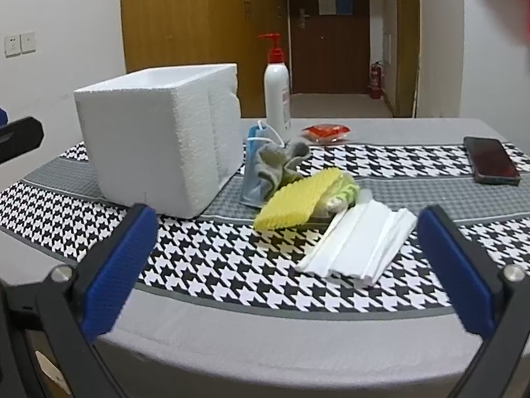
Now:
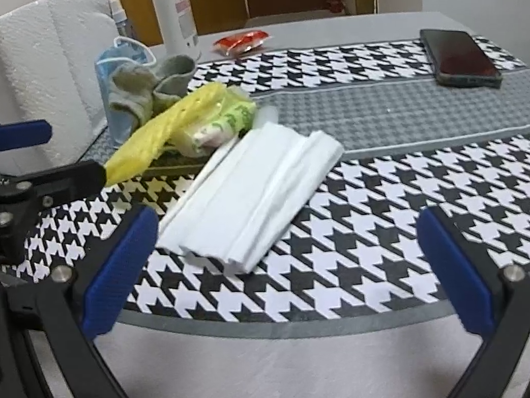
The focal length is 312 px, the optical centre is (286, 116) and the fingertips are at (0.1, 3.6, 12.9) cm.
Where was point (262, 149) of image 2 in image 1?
[370, 216]
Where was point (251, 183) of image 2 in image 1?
[368, 236]
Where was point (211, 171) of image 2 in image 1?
[334, 227]
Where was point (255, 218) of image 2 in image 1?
[374, 256]
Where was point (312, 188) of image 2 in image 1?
[402, 242]
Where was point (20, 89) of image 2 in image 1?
[184, 145]
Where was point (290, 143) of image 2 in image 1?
[387, 215]
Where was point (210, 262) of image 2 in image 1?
[344, 281]
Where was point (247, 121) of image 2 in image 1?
[354, 197]
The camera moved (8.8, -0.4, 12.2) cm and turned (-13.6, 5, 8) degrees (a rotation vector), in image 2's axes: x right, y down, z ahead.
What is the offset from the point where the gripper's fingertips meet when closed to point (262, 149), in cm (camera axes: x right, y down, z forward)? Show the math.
In image 1: (370, 216)
Lens distortion: too large to triangulate
Estimated depth ≈ 21.8 cm
Right of the camera = (x - centre x) * depth / focal length = (262 - 286) * 21.8 / 312 = -1.7 cm
Down from the camera = (y - centre y) * depth / focal length = (149 - 116) * 21.8 / 312 = 2.3 cm
Offset = (right, down, depth) - fingertips = (-1.7, 2.3, 21.8) - (0.1, 3.6, 12.9) = (-1.8, -1.3, 8.9) cm
Is that point where the fingertips would close? no
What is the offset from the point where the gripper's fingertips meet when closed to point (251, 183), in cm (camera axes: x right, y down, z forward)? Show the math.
In image 1: (368, 236)
Lens distortion: too large to triangulate
Estimated depth ≈ 19.3 cm
Right of the camera = (x - centre x) * depth / focal length = (251 - 286) * 19.3 / 312 = -2.2 cm
Down from the camera = (y - centre y) * depth / focal length = (183 - 116) * 19.3 / 312 = 4.1 cm
Offset = (right, down, depth) - fingertips = (-2.2, 4.1, 19.3) - (0.1, 3.6, 12.9) = (-2.3, 0.5, 6.4) cm
Is that point where the fingertips would close? no
